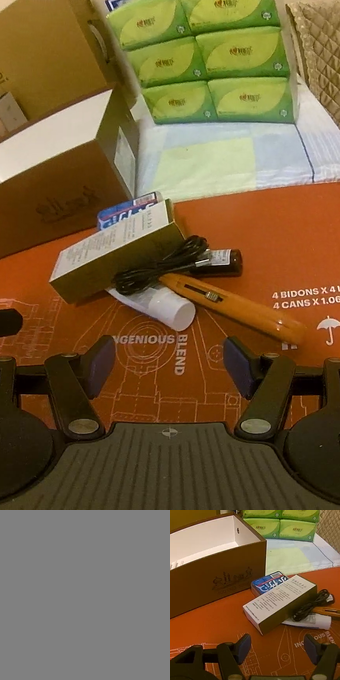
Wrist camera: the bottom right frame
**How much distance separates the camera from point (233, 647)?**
It's about 0.104 meters away.

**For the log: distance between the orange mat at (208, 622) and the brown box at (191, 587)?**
Roughly 0.080 meters in a straight line.

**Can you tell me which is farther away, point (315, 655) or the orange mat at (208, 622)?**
The orange mat at (208, 622) is the farther one.

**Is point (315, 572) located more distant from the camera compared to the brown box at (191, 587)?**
Yep

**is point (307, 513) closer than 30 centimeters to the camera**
Nope

